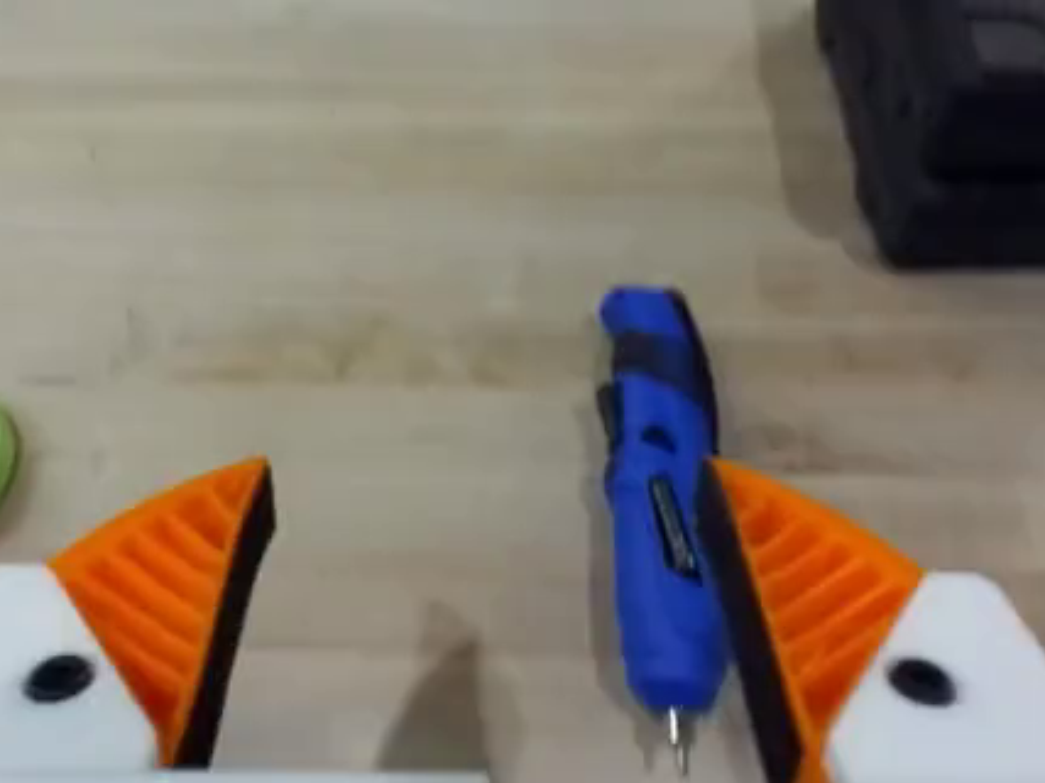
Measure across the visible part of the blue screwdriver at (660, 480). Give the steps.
True span ≈ 21.0 cm
Edges: (651, 290), (674, 755)
Span in the image = √((674 - 651)² + (755 - 290)²) = 466 px
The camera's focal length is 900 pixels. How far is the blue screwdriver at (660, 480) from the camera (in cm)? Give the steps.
Depth = focal length × true span / span in the image = 900 × 21.0 / 466 = 40.6 cm
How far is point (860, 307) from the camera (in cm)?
46.8
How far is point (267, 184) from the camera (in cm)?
52.1
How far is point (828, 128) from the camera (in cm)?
52.9
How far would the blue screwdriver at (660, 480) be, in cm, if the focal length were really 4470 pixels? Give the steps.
Depth = focal length × true span / span in the image = 4470 × 21.0 / 466 = 201.4 cm
